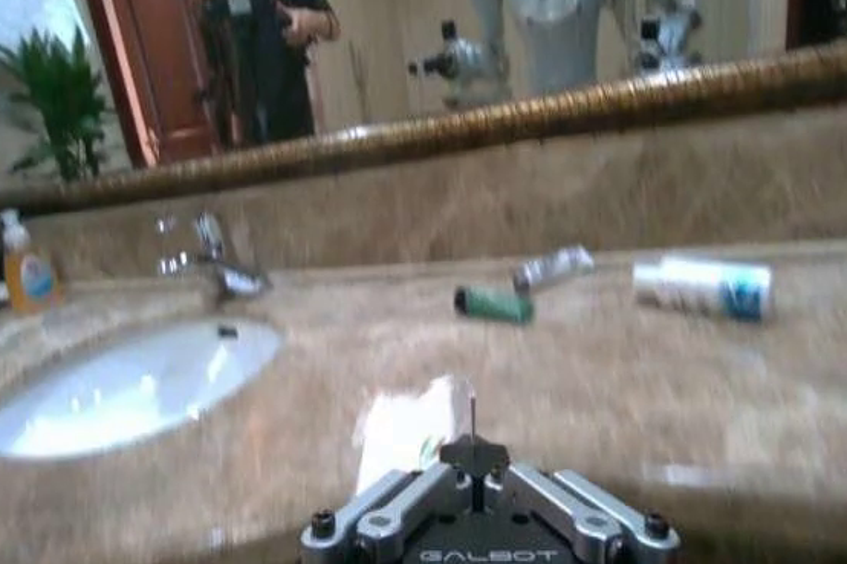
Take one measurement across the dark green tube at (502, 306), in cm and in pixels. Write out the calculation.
Actual size ~ 10.1 cm
Edge pixels: (454, 300), (533, 311)
Size in the image = sqrt((533 - 454)**2 + (311 - 300)**2) = 80 px
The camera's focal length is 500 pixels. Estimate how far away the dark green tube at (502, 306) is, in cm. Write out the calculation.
Distance from the camera = focal length * actual size / size in the image = 500 * 10.1 / 80 = 63.1 cm
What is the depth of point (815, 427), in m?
0.376
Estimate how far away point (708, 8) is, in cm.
237.1
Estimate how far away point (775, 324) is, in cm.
49.4
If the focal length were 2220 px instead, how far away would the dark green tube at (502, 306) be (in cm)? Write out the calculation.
Distance from the camera = focal length * actual size / size in the image = 2220 * 10.1 / 80 = 280.3 cm
